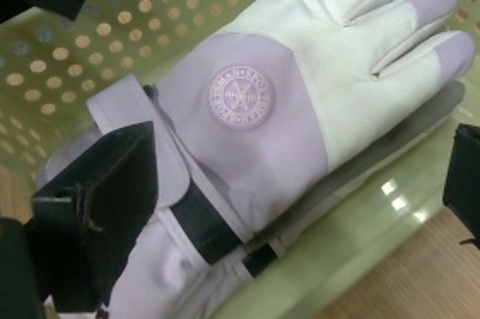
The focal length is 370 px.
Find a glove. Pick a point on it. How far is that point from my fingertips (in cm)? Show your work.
Where the fingertips would meet: at (293, 149), depth ≈ 11.2 cm
Glove: at (311, 74), depth ≈ 17.4 cm
Ahead = object depth - fingertip depth = 17.4 - 11.2 = 6.2 cm
Right of the fingertips ≈ 1.3 cm
Down from the fingertips ≈ -3.2 cm
Total distance = √(ahead² + right² + down²) = √(6.2² + 1.3² + (-3.2)²) = 7.1 cm
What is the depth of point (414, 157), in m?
0.217
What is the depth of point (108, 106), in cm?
17.4
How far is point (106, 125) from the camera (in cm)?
17.1
